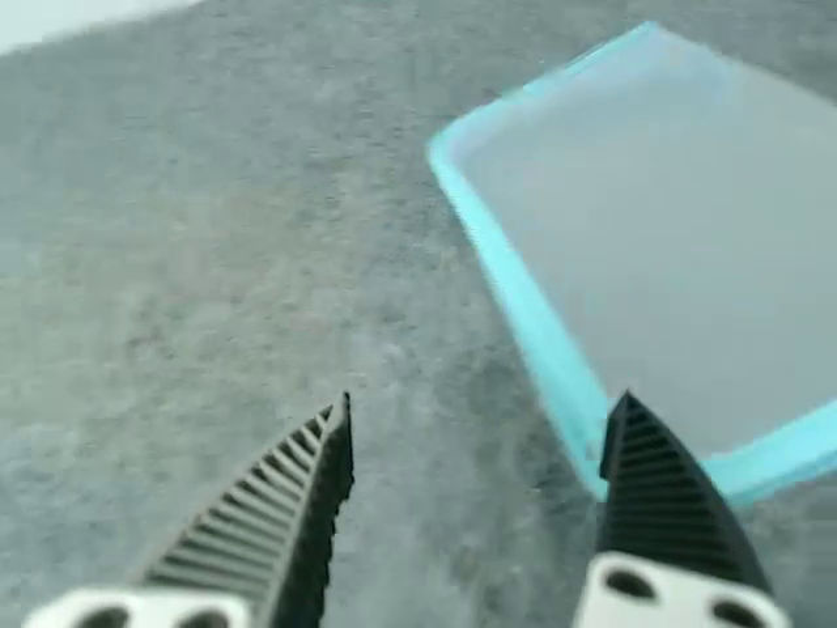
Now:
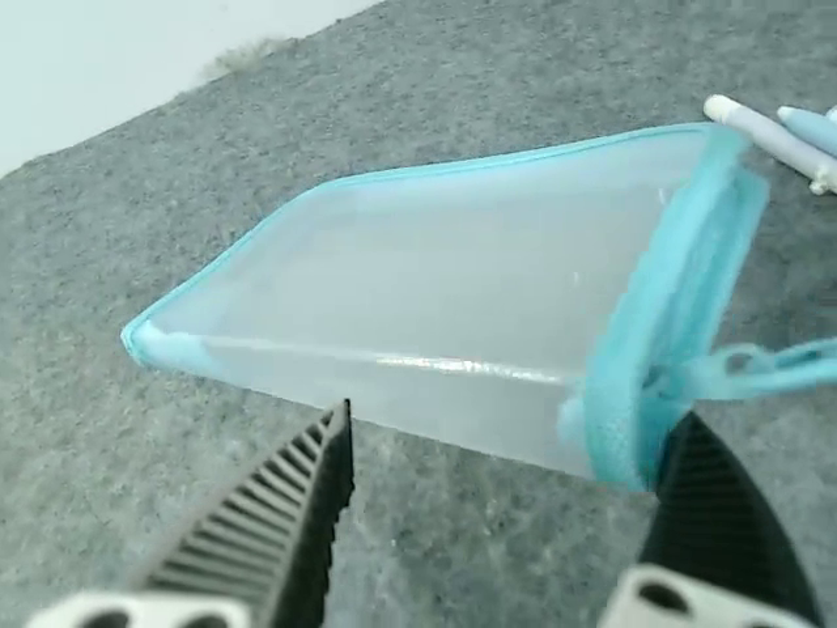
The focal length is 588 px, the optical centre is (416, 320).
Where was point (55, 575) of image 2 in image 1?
[240, 405]
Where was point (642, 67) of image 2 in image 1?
out of view
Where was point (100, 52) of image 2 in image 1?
out of view
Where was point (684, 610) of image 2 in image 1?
on the gripper
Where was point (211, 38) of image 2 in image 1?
out of view
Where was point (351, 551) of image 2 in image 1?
[510, 469]
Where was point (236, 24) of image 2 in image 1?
out of view
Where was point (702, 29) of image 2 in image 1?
out of view
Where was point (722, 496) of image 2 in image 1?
on the gripper
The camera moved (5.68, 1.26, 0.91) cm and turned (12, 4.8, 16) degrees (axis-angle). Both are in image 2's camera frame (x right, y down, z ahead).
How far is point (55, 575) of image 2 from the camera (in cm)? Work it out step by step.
Match in image 1: (240, 405)
Lens distortion: small
Without the rotation = (240, 405) rotated by (-12, -4.8, -16) degrees = (224, 598)
Shift in x = 224 - 55 = 169 px
Pixels from centre = 224 - 416 = -192 px
Depth = (focal length * move right - pixels from centre * move ahead) / shift = (588 * 5.68 - (-192) * 0.91) / 169 = (3339.84 - (-174.72)) / 169 = 3514.56 / 169 = 20.8 cm
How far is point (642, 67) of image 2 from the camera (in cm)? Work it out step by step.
Match in image 1: out of view, so can't triangulate
Depth ~ 25.9 cm
